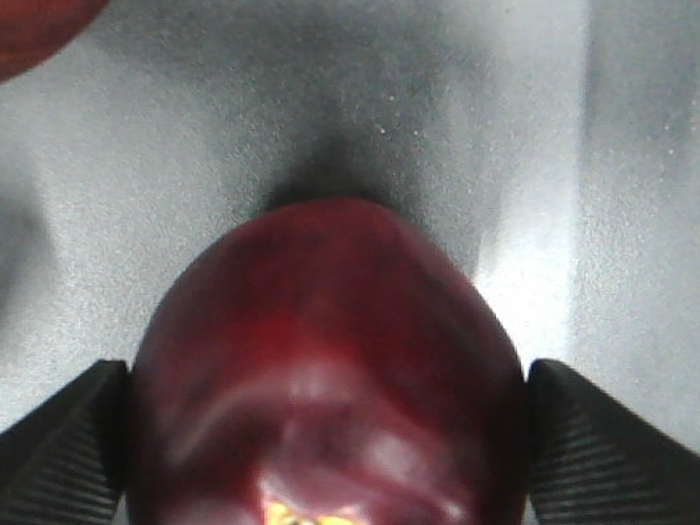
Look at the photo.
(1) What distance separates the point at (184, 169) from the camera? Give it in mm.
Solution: Depth: 151 millimeters.
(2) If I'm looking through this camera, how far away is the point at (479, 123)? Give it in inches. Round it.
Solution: 6 inches.
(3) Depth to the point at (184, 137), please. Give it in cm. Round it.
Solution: That's 15 centimeters.
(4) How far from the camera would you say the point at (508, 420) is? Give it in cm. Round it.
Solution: The point at (508, 420) sits about 11 centimeters away.
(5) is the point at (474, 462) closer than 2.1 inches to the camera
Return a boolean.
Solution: False
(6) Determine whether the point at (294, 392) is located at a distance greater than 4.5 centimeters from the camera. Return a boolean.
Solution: True
